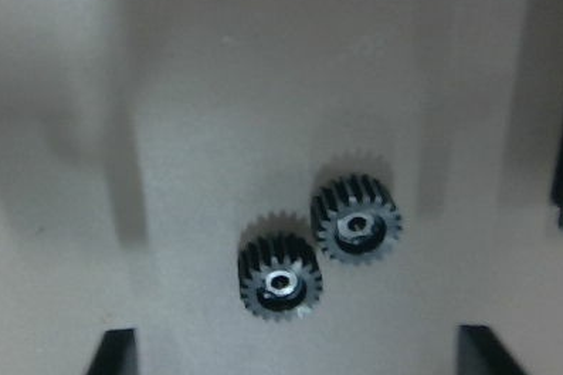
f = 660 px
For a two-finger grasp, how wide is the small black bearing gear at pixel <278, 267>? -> about 2.1cm
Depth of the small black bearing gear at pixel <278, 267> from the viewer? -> about 16.7cm
